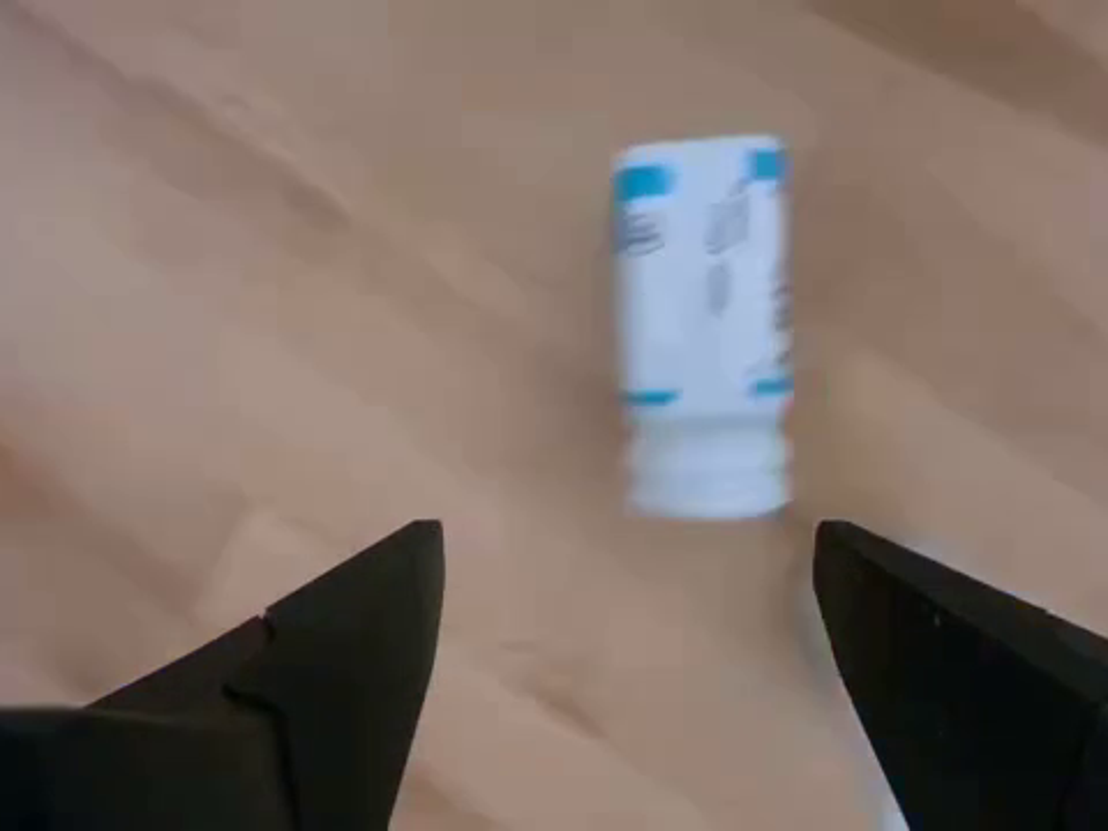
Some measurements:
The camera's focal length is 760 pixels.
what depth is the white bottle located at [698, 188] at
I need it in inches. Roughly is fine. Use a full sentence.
Relative to the camera, the white bottle located at [698, 188] sits at a depth of 6 inches.

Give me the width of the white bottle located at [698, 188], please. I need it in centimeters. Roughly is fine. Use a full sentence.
A grasp on the white bottle located at [698, 188] requires a jaw opening of about 4 centimeters.

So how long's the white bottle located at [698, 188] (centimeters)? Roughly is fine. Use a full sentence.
Tip to tip, the white bottle located at [698, 188] measures about 8 centimeters.

